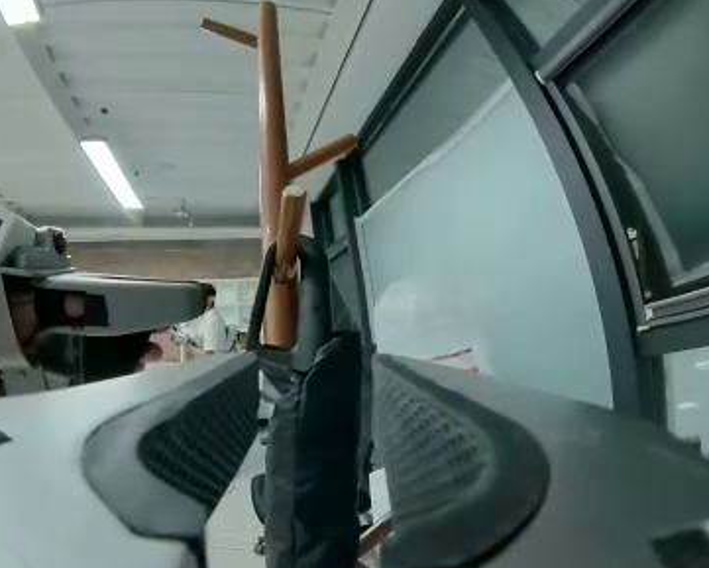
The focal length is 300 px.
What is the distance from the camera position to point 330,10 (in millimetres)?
1243

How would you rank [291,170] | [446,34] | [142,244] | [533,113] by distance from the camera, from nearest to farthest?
[291,170] < [533,113] < [446,34] < [142,244]

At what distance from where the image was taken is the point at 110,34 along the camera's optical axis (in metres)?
0.962

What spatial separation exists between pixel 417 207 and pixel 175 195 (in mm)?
2966

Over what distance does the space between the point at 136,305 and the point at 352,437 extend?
16.1 centimetres

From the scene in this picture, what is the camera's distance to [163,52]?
4.006 ft

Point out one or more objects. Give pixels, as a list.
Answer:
- hanging umbrella (313,533)

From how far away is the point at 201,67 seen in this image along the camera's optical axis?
56.54 inches

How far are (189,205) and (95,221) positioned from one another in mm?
1466

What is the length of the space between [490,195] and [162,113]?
2353 mm

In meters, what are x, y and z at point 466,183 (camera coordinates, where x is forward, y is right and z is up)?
(1.304, 0.533, 0.444)

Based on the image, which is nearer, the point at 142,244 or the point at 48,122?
the point at 48,122

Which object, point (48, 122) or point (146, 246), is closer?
point (48, 122)

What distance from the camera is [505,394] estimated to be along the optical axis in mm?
84

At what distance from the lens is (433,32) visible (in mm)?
1186

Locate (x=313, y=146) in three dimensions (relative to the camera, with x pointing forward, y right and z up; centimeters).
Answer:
(230.5, -33.5, 116.0)

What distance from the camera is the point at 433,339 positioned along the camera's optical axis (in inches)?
25.86

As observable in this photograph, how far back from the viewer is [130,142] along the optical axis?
77.77 inches
